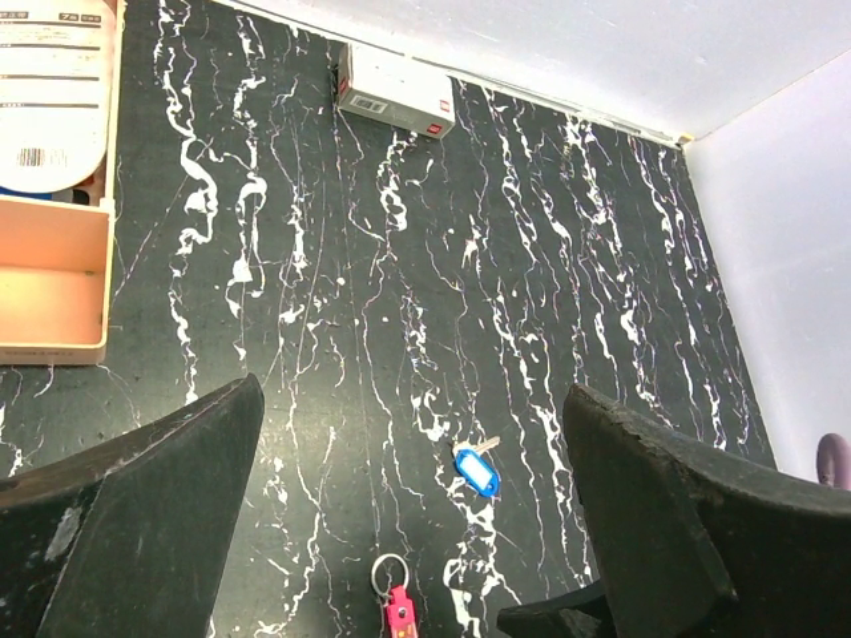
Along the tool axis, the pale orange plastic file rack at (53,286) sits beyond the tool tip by 14.2 centimeters.
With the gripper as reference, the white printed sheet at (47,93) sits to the left.
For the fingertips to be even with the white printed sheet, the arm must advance 22.9 centimeters.
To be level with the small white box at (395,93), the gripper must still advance 39.1 centimeters.
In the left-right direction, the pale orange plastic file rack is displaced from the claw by 22.6 centimeters left.
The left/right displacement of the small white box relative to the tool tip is 2.0 centimeters left.
